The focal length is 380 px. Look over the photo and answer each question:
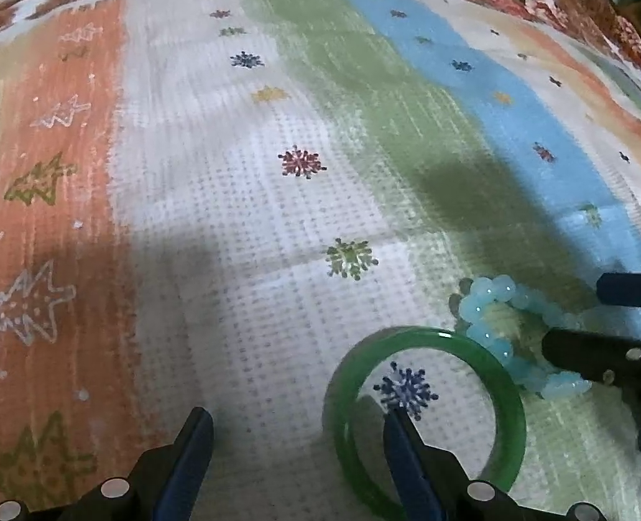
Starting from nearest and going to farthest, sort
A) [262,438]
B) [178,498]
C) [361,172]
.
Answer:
[178,498] < [262,438] < [361,172]

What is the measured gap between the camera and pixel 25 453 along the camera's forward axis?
0.295 feet

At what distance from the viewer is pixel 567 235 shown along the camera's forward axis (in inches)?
7.87

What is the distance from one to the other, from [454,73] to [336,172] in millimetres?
190

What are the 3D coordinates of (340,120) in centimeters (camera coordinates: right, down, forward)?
(1.2, -8.2, 21.2)

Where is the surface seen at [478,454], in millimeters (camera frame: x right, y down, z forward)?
(60, 69, 119)

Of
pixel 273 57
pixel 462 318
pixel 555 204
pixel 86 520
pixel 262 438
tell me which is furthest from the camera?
pixel 273 57

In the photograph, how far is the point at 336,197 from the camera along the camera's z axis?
17.7 centimetres

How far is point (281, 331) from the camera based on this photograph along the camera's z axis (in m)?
0.135

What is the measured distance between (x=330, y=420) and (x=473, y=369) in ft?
0.203

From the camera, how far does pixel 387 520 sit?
0.101 metres

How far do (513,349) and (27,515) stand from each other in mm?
174

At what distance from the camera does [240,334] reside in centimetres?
13.2

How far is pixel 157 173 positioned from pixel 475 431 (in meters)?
0.177

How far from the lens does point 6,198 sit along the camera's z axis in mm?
148

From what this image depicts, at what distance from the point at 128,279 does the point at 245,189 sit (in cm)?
6.6

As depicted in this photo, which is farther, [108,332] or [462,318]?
[462,318]

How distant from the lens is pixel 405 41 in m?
0.309

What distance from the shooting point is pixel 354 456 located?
112 mm

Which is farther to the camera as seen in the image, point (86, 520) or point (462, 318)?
point (462, 318)

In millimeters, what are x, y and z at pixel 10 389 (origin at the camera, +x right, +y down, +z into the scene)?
(-115, 43, 101)

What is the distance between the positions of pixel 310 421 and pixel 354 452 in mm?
18
